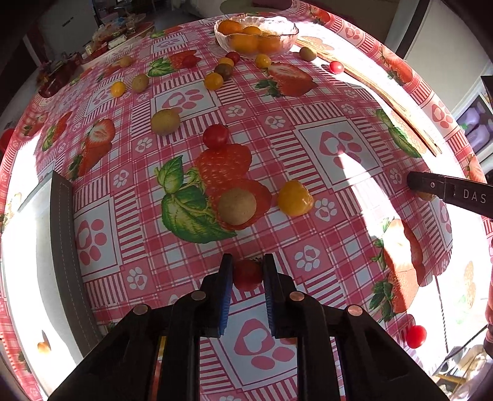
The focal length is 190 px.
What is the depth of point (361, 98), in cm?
18.8
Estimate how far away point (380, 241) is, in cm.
13.2
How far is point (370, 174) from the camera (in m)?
0.15
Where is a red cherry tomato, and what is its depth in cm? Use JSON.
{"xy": [247, 275], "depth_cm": 11.5}
